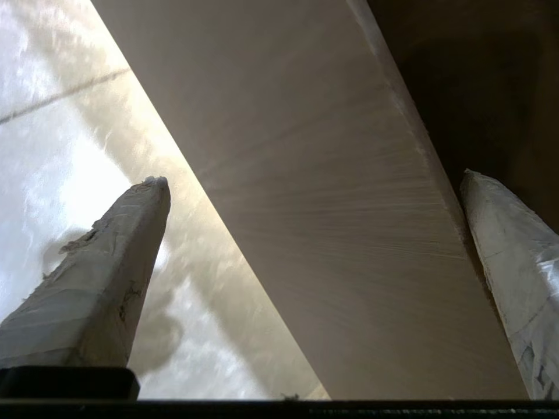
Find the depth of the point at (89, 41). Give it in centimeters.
44.4 cm
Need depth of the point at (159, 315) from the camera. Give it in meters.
0.482 m
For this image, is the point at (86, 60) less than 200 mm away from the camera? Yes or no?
No
